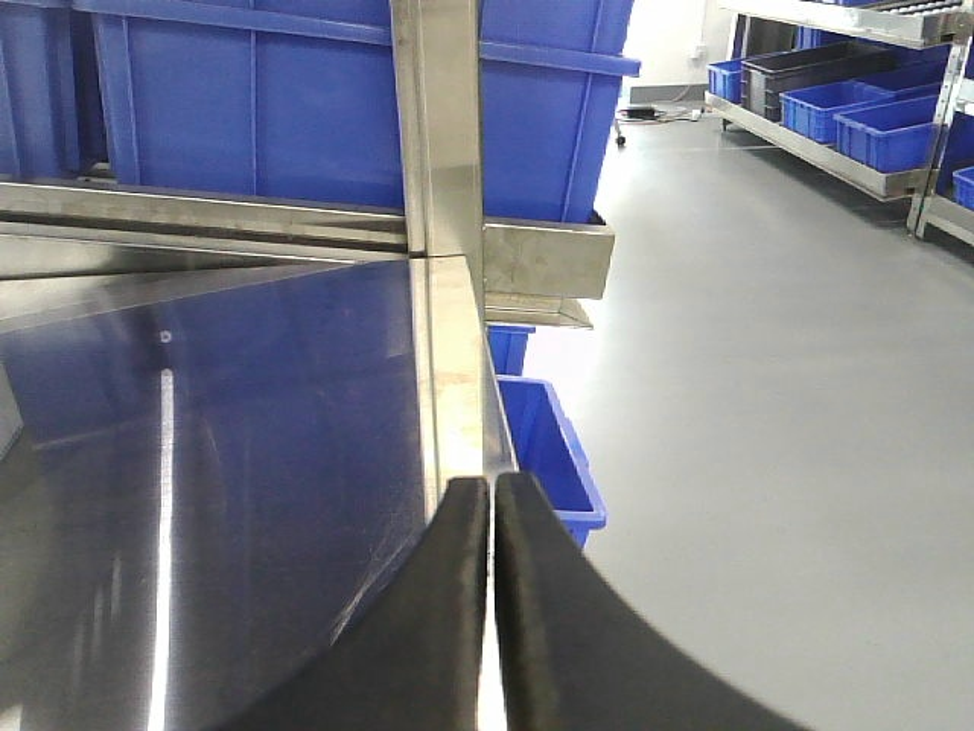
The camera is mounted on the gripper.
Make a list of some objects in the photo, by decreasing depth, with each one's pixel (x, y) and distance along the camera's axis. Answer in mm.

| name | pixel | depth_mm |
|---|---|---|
| blue plastic bin | [810, 111] | 3381 |
| blue plastic bin | [897, 136] | 2853 |
| blue plastic bin | [962, 178] | 2647 |
| blue plastic bin | [547, 445] | 1078 |
| blue plastic bin | [197, 96] | 662 |
| blue plastic bin | [38, 119] | 659 |

